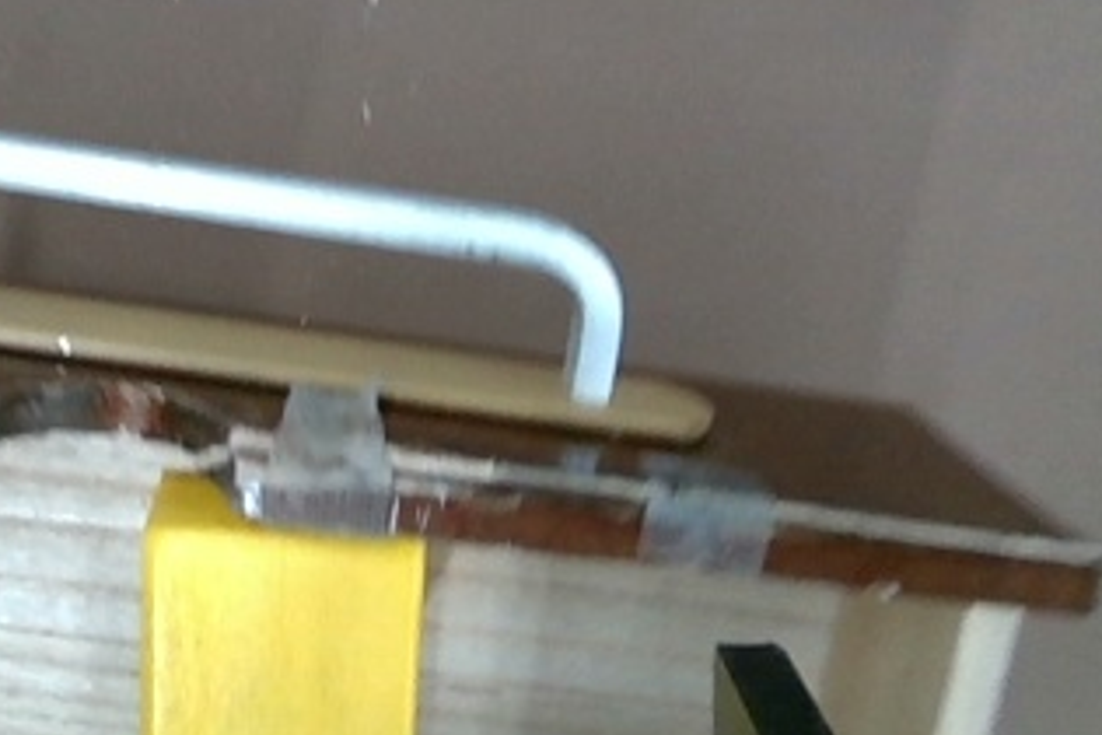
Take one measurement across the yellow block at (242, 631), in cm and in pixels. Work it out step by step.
Actual size ~ 4.5 cm
Endpoints: (145, 628), (418, 638)
Size in the image = sqrt((418 - 145)**2 + (638 - 628)**2) = 273 px
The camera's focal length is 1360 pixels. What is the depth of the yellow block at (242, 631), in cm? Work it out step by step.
Distance = focal length * actual size / size in the image = 1360 * 4.5 / 273 = 22.4 cm
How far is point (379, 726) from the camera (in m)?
0.228
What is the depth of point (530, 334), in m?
0.392
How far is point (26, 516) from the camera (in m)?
0.271
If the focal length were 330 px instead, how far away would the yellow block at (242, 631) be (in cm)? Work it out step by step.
Distance = focal length * actual size / size in the image = 330 * 4.5 / 273 = 5.4 cm
